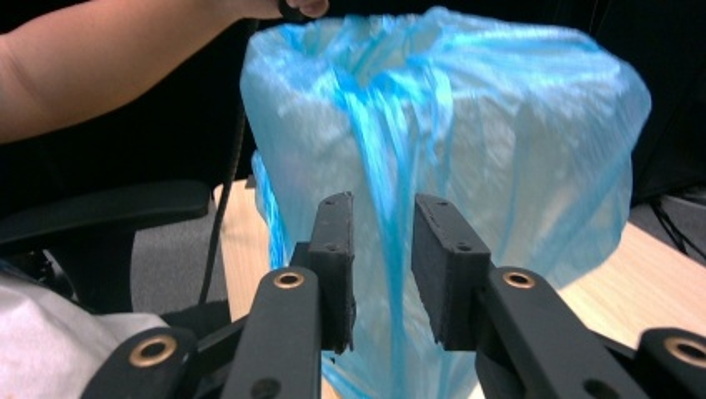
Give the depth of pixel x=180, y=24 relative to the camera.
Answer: 322 mm
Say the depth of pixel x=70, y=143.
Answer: 1147 mm
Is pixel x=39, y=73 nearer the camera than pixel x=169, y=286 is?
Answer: yes
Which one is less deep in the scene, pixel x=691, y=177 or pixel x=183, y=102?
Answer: pixel x=183, y=102
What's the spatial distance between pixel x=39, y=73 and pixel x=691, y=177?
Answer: 2379 mm
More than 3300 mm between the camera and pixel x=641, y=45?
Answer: no
